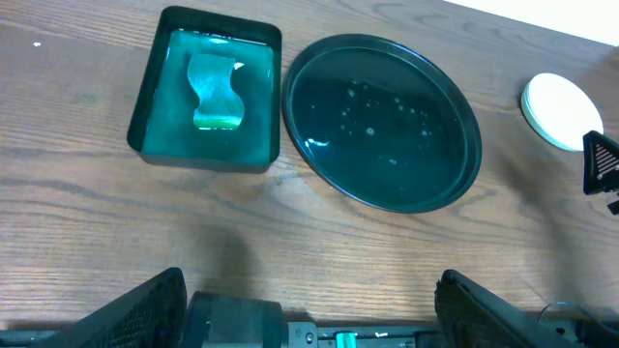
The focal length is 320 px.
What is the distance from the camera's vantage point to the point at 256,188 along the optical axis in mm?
431

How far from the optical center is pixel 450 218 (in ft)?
1.62

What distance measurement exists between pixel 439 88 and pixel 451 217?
266 millimetres

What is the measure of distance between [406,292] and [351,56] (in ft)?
1.37

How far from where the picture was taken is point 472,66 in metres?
0.69

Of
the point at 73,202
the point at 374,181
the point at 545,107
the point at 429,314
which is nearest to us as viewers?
the point at 73,202

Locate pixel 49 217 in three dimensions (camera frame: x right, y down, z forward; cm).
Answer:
(-29.6, 4.8, 35.0)

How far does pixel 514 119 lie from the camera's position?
0.64 metres

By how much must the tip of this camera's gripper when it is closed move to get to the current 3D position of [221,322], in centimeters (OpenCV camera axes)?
(-5.8, 6.1, 10.6)

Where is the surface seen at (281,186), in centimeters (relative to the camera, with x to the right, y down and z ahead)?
(-4.3, 1.6, 44.2)

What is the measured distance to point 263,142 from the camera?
461 millimetres

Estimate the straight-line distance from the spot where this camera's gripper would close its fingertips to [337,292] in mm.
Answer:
326

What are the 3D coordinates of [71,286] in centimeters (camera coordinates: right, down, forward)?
(-25.5, 11.8, 32.7)

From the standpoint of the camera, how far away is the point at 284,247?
40.6cm

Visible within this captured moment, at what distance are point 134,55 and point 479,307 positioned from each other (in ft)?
1.80

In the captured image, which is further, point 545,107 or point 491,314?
point 545,107

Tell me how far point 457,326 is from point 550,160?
0.69m

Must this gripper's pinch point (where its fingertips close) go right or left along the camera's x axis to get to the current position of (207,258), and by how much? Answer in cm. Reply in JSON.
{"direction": "left", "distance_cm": 12.5}

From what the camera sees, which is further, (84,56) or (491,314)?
(84,56)

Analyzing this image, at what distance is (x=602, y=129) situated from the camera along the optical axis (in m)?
0.65

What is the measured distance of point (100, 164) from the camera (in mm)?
389

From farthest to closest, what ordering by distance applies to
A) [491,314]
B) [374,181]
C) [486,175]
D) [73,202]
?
[486,175]
[374,181]
[73,202]
[491,314]

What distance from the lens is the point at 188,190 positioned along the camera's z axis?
1.327ft

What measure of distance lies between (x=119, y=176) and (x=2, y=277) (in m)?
0.15

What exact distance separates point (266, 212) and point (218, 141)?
0.12 m

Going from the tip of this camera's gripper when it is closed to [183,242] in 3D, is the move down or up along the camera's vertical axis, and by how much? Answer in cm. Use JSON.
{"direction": "down", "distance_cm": 4.8}
